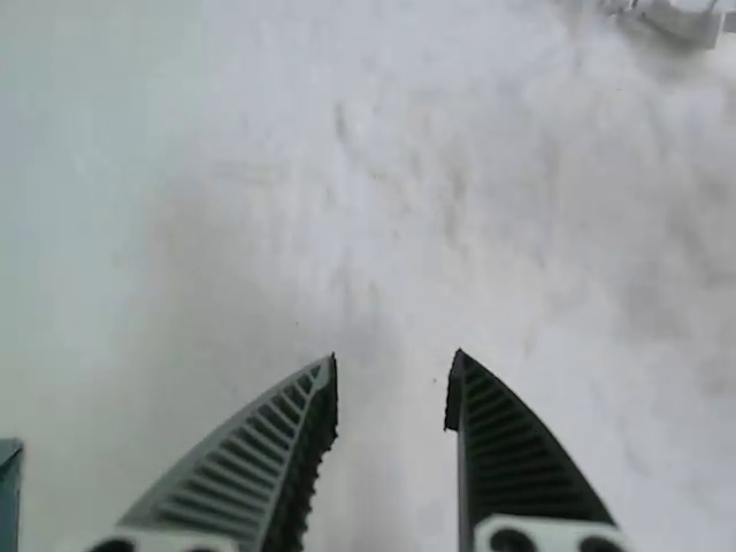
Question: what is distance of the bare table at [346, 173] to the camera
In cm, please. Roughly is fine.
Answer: Looks like 17 centimeters.

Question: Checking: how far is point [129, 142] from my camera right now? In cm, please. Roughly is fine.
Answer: About 20 centimeters.

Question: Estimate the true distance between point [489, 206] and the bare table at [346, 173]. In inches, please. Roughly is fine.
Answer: 2 inches or so.

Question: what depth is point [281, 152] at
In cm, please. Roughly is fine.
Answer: I'd estimate 18 centimeters.

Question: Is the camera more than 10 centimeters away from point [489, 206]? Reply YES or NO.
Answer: YES

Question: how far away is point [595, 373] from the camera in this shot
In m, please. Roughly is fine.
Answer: 0.15 meters or so.

